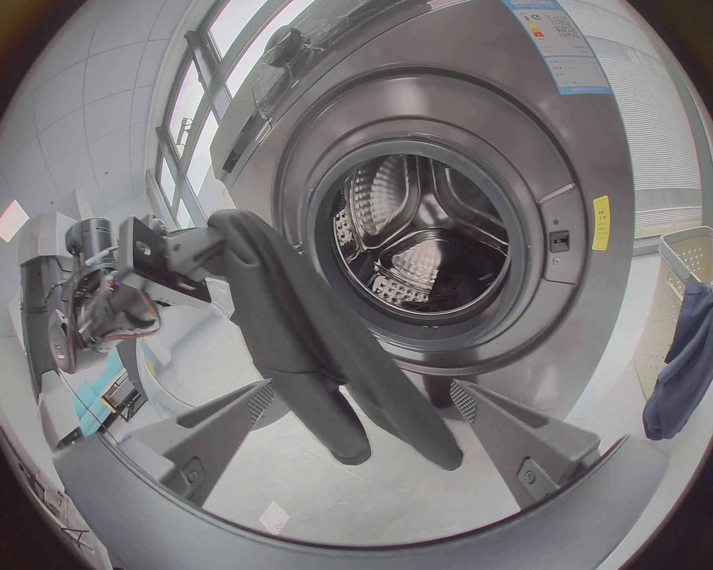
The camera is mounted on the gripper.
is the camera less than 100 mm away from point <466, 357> no
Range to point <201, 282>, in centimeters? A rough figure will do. approximately 14 cm
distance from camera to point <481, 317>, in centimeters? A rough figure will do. approximately 26 cm
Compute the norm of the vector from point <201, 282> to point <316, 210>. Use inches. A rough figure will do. approximately 7 in
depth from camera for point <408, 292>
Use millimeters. approximately 599 mm
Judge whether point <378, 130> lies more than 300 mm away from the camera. no
